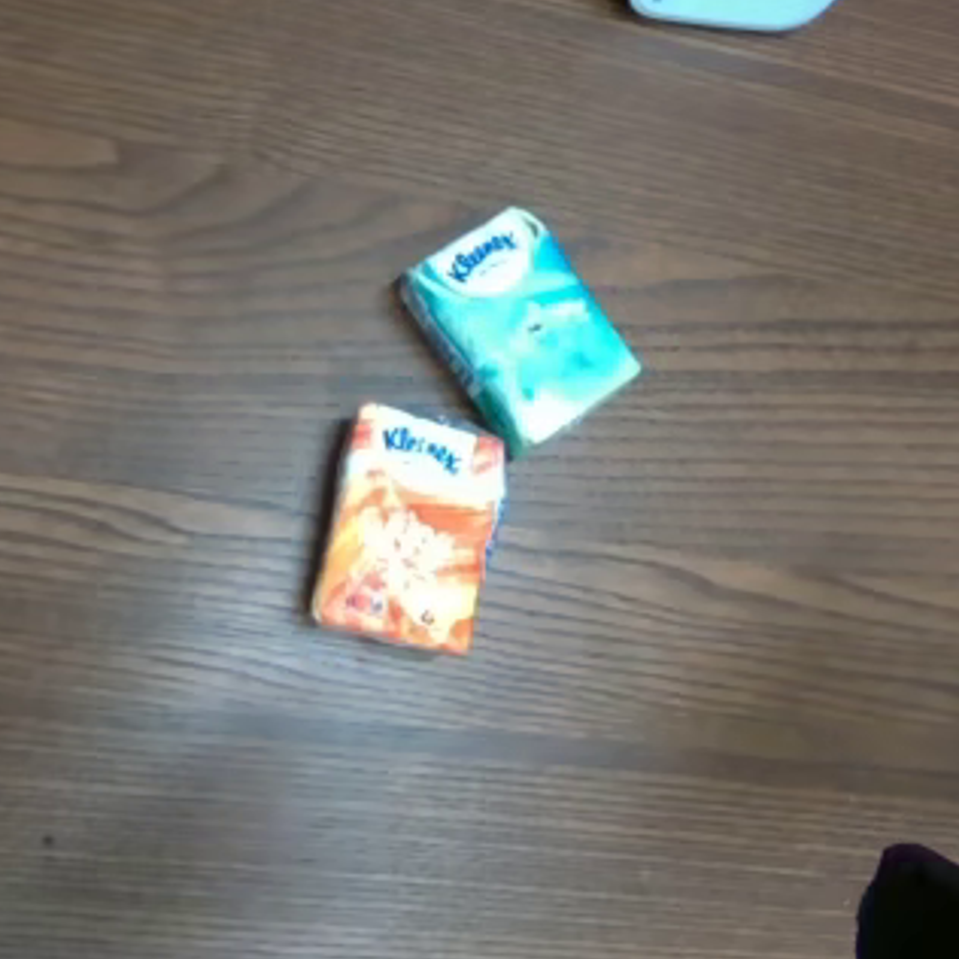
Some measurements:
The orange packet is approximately 0.052 metres in width.
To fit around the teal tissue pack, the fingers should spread 0.053 metres.
